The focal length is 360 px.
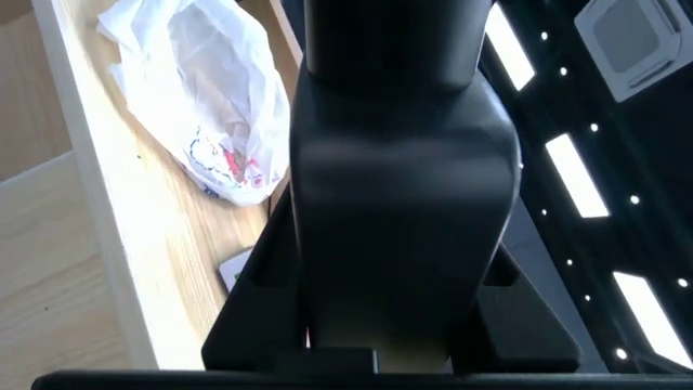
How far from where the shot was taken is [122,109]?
360mm

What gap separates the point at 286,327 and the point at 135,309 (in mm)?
263

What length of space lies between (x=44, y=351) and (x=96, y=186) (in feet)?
0.418

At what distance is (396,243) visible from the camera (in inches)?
2.43

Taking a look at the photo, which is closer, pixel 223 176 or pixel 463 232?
pixel 463 232

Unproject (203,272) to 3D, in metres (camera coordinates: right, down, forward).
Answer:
(-0.153, 0.083, 0.382)

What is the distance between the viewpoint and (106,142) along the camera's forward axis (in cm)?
32.4

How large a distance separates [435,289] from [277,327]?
0.106 feet

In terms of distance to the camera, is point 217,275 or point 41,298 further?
point 217,275

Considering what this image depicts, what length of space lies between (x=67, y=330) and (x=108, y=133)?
0.571 feet

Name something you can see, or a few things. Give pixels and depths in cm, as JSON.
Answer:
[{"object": "bag", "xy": [211, 98], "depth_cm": 60.8}]

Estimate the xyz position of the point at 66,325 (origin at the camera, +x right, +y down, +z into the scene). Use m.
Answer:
(-0.207, 0.097, 0.262)

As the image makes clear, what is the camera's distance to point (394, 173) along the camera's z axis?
0.187ft

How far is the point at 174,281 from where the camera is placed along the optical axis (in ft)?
1.093

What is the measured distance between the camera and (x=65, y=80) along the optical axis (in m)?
0.304

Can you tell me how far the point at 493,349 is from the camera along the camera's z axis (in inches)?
2.67

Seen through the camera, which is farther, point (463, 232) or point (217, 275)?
point (217, 275)

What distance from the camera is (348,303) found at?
72 millimetres
